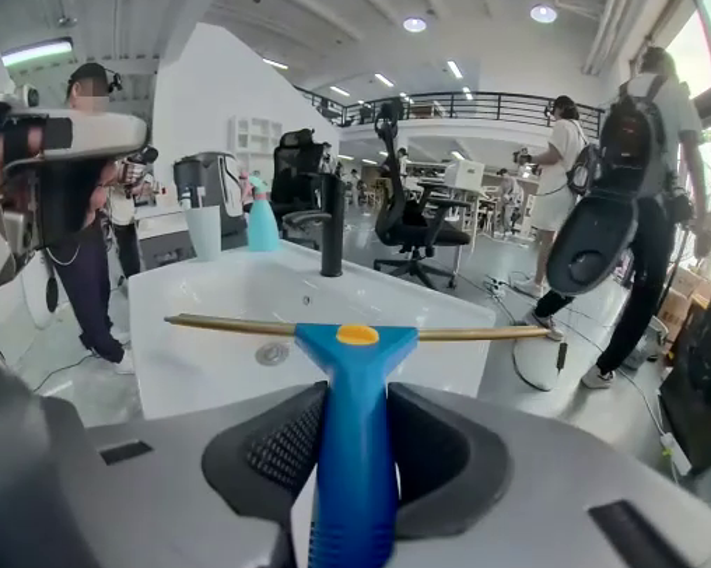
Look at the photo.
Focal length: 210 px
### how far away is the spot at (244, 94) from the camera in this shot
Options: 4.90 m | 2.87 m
2.87 m

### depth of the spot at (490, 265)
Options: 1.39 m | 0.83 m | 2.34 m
2.34 m

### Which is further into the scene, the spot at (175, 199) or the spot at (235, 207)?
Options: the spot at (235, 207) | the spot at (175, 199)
the spot at (235, 207)

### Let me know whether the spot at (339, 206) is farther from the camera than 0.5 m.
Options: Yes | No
No

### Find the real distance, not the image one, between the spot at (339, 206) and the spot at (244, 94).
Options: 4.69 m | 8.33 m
4.69 m

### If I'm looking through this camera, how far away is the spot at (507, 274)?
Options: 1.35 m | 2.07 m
2.07 m

